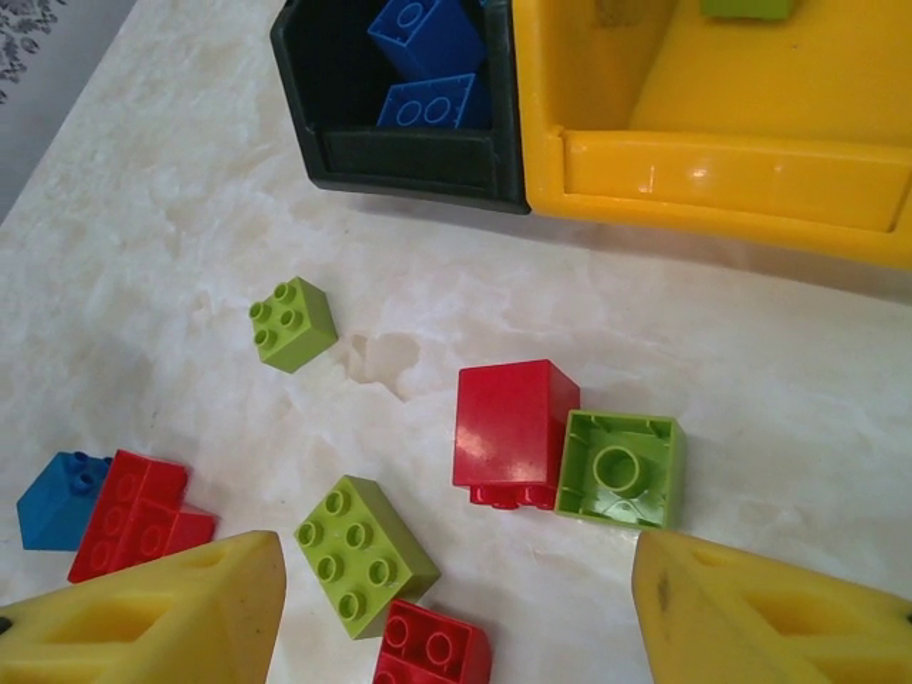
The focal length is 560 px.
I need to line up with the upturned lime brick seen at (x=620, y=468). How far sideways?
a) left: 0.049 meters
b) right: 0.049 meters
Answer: b)
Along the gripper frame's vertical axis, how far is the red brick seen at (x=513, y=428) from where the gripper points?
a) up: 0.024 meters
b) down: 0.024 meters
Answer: b)
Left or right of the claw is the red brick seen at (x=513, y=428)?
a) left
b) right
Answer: b)
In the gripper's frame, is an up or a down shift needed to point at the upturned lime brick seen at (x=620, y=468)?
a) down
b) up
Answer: a)
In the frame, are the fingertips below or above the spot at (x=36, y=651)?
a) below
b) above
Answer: b)
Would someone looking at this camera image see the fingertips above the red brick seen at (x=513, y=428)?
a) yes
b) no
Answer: b)
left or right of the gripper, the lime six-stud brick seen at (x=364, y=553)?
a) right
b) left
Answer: b)
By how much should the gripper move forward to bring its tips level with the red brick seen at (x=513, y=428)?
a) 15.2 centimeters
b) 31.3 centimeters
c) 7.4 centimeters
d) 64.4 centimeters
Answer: c)
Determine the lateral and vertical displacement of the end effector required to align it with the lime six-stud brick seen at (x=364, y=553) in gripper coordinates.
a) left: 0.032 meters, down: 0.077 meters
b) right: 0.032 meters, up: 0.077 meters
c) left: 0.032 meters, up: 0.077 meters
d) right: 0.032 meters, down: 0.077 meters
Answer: a)
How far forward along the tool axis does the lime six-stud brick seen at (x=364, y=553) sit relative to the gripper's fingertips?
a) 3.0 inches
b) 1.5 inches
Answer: a)
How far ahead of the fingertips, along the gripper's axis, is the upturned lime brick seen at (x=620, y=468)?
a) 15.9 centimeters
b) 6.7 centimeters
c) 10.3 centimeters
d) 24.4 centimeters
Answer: b)
